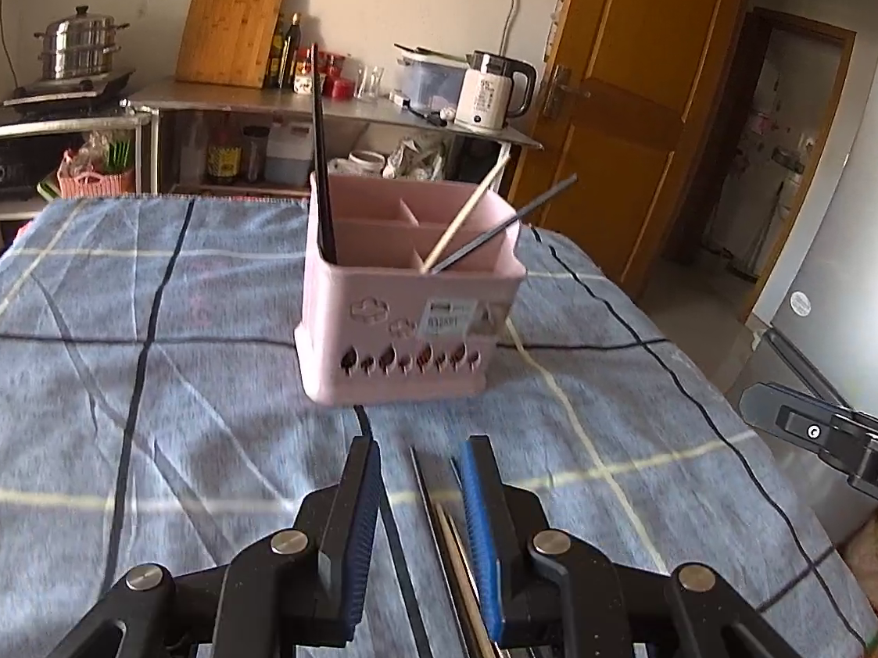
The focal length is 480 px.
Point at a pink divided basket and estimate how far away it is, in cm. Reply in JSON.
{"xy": [381, 334], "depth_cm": 32.5}
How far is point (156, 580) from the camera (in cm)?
6.4
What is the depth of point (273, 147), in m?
1.460
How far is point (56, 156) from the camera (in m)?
1.041
